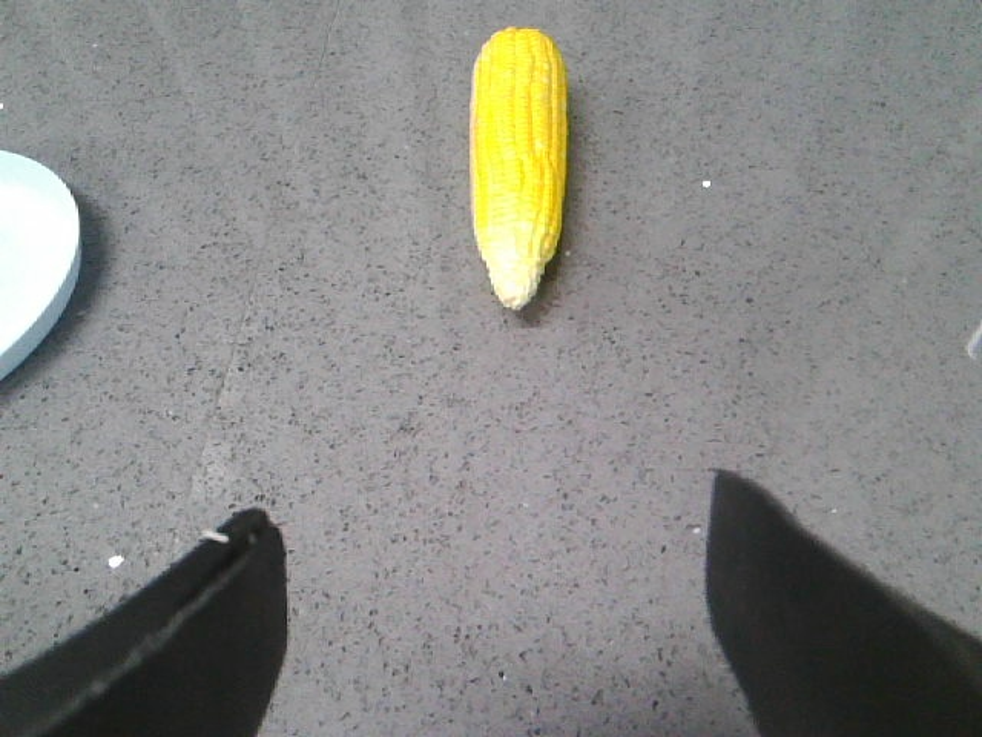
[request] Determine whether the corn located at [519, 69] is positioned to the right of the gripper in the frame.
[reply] Yes
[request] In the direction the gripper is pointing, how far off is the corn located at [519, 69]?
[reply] Ignoring sideways offset, the corn located at [519, 69] is ahead of the fingertips along the gripper's axis by 31.6 cm.
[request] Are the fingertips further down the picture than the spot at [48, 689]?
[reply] No.
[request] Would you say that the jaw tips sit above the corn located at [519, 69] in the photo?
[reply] No.
